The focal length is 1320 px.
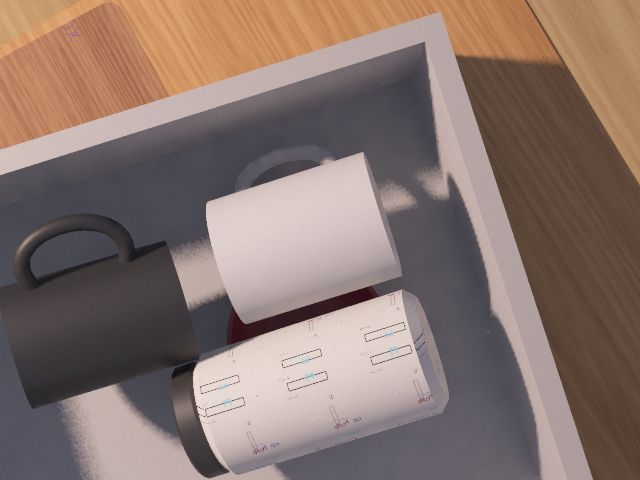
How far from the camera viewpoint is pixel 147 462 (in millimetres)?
857

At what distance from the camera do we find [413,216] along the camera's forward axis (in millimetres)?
866

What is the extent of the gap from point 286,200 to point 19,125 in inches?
8.38

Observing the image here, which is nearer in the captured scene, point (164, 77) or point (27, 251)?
point (27, 251)

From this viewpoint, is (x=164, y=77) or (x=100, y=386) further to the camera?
(x=164, y=77)

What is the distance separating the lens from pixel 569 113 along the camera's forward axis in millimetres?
872

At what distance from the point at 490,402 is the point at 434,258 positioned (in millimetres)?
100

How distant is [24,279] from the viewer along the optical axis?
755mm

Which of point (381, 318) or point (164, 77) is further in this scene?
point (164, 77)

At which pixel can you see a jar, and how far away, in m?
(309,386), 0.752 m

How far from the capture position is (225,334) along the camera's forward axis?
33.90 inches

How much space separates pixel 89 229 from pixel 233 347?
0.362 ft

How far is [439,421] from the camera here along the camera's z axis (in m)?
0.86

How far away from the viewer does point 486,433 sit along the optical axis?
2.815ft

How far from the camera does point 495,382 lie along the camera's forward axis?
2.821ft

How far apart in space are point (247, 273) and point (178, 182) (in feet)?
0.42

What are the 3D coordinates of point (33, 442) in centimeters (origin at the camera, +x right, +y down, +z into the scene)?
(-18.5, 13.1, 85.7)

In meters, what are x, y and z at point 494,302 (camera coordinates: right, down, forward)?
(0.107, 0.038, 0.809)
